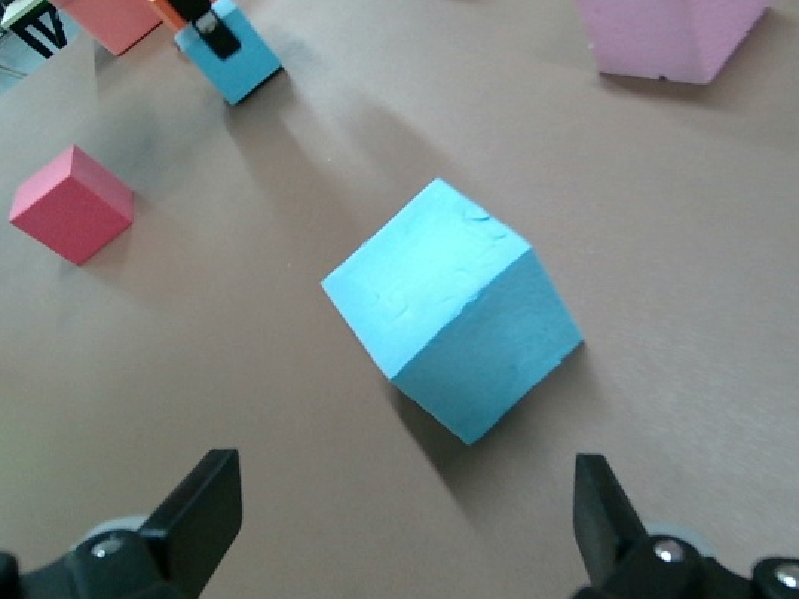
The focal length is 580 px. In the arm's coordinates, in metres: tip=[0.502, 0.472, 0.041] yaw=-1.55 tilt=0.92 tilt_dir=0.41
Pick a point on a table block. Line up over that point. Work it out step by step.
Table block: pixel (72, 205)
Going straight down, the gripper lands at: (490, 517)
Gap right in the image ≈ -0.324 m
Gap up in the image ≈ 0.269 m
Image right, in the arm's axes = (cos(yaw), sin(yaw)) = (cos(-1.55), sin(-1.55)) = (0.021, -1.000)
Image up, in the arm's axes = (-sin(yaw), cos(yaw)) = (1.000, 0.021)
Move = gap right * image right + gap up * image up = -0.324 * (0.021, -1.000) + 0.269 * (1.000, 0.021) = (0.262, 0.330) m
New position = tip + move = (0.502, 0.472) + (0.262, 0.330) = (0.764, 0.802) m
Distance to move = sqrt(0.262^2 + 0.330^2) = 0.421 m
Lined up already (within 0.02 m)? 0.421 >= 0.02, so no
